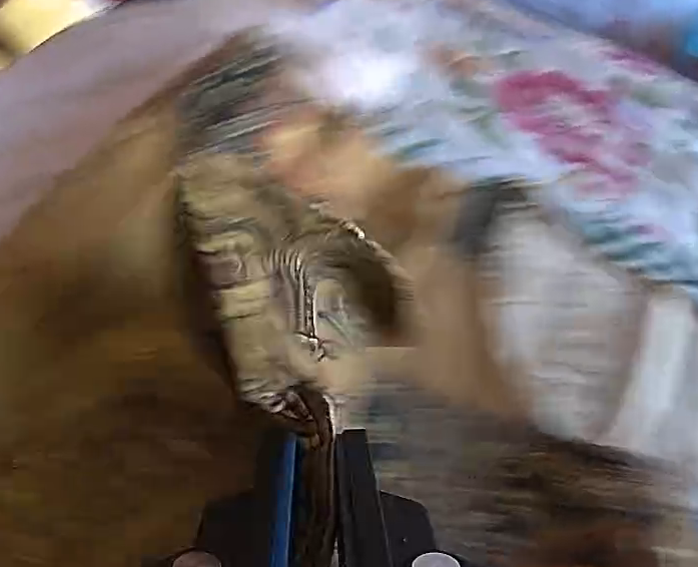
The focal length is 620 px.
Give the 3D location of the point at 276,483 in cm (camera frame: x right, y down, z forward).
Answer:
(-1.1, 3.2, 9.5)

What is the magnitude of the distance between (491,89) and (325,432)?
2.286 feet

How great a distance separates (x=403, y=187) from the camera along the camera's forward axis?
6.68 inches

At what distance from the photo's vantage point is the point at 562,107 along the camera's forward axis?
730 millimetres

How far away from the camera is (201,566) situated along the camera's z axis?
2.90 inches

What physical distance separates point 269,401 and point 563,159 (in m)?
0.588

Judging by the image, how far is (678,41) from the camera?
1428mm

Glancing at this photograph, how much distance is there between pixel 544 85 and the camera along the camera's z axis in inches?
30.26

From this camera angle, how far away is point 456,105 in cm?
67.5

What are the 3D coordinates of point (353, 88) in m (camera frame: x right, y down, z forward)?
(0.006, -0.214, 0.661)

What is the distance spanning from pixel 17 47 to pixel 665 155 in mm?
702

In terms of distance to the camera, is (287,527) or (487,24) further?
(487,24)

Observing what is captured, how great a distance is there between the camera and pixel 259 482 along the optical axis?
0.314 feet

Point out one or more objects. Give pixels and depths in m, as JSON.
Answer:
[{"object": "floral bedspread", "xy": [619, 150], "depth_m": 0.673}]

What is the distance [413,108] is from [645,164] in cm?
28.3

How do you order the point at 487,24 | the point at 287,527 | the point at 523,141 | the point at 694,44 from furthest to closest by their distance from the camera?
the point at 694,44 → the point at 487,24 → the point at 523,141 → the point at 287,527

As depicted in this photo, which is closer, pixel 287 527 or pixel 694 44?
pixel 287 527

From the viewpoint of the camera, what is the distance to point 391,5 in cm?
88.1
